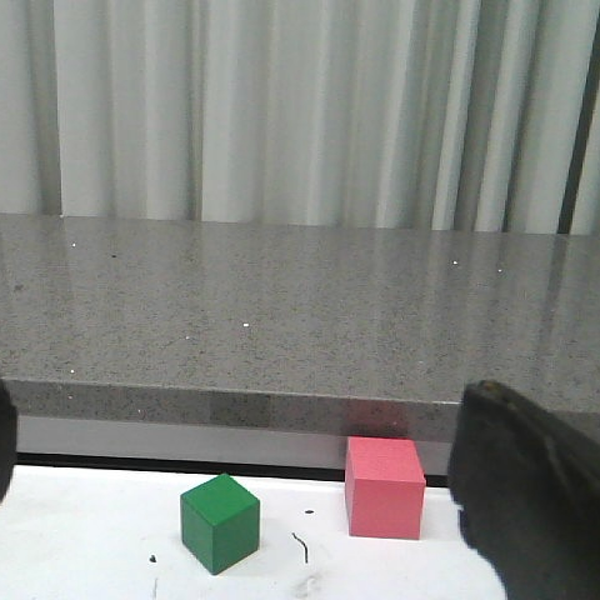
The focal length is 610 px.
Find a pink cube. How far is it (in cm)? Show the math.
Pixel: (385, 480)
Opposite edges: (345, 486), (423, 489)
Apparent size = sqrt((423 - 345)^2 + (489 - 486)^2) = 78 px
Physical size: about 6.6 cm
Distance = focal length * physical size / apparent size = 610 * 6.6 / 78 = 51.6 cm
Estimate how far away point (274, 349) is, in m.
0.665
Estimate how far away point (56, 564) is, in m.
0.502
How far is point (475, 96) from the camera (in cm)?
111.0
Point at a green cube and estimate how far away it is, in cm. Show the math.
Pixel: (218, 509)
Opposite edges: (183, 542), (259, 504)
Apparent size = sqrt((259 - 183)^2 + (542 - 504)^2) = 85 px
Physical size: about 7.4 cm
Distance = focal length * physical size / apparent size = 610 * 7.4 / 85 = 53.1 cm
